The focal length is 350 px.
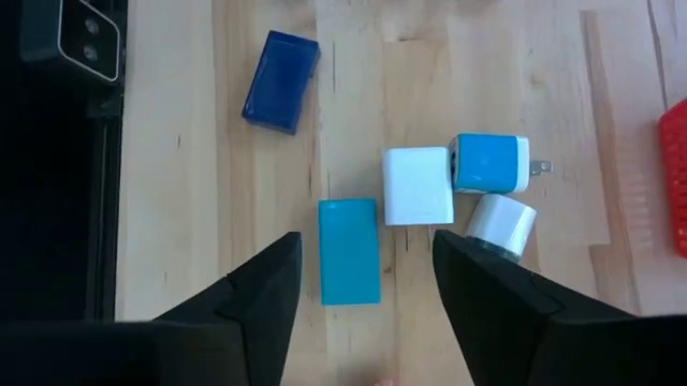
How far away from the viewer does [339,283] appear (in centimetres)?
21.0

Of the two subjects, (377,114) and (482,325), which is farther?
(377,114)

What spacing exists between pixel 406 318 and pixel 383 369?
0.111 feet

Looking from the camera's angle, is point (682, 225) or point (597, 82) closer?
point (682, 225)

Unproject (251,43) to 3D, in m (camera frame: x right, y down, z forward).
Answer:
(-0.063, -0.104, 0.247)

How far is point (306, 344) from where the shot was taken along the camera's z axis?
222 mm

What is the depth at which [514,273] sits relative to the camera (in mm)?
75

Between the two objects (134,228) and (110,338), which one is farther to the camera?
(134,228)

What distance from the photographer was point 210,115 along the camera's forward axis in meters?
0.243

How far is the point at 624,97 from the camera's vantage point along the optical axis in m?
0.223

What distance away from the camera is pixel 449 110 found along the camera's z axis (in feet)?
0.758

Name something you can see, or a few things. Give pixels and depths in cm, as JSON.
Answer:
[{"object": "blue plug block", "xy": [490, 162], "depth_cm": 19.5}, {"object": "dark blue-purple block", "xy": [280, 79], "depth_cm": 22.6}, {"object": "white cube", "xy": [417, 184], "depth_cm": 20.1}, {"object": "white cylinder", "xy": [503, 223], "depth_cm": 19.2}, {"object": "teal block", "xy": [350, 252], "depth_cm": 21.0}]

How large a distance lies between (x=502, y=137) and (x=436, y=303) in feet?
0.354

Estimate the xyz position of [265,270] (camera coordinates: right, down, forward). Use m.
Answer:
(-0.017, 0.018, 0.078)

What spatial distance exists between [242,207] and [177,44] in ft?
0.421

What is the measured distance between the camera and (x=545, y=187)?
0.725 feet

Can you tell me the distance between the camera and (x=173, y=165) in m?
0.241

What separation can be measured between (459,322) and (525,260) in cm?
15.3
